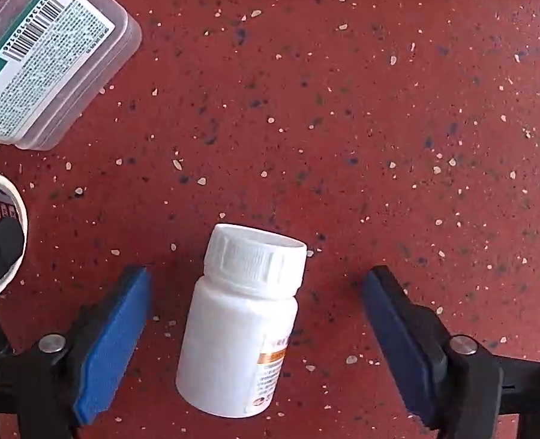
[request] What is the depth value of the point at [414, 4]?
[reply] 12.6 centimetres
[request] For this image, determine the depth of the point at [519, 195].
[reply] 12.8 centimetres
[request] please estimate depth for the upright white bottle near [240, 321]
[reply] 10.6 centimetres
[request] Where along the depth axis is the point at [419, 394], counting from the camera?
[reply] 7.3 centimetres
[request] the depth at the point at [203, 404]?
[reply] 11.3 centimetres
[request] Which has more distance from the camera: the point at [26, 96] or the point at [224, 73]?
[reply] The point at [224, 73]
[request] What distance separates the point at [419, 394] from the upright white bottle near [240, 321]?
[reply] 5.5 centimetres
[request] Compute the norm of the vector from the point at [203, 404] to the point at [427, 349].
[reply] 7.5 centimetres
